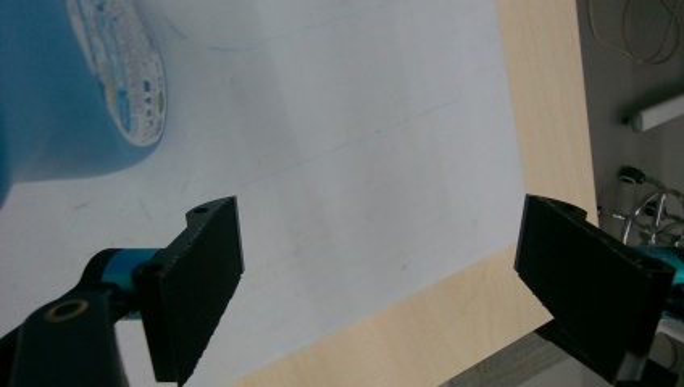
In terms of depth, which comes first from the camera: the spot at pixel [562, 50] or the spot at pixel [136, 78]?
the spot at pixel [136, 78]

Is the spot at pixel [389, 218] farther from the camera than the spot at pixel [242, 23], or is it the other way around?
the spot at pixel [389, 218]

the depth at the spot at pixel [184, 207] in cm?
20.4 centimeters

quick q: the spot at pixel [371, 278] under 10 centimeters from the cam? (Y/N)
N

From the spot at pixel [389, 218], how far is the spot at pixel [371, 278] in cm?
4.5 centimeters

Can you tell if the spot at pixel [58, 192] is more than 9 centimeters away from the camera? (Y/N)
Y

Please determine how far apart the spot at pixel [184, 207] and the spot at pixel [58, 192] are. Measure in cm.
6.2 centimeters

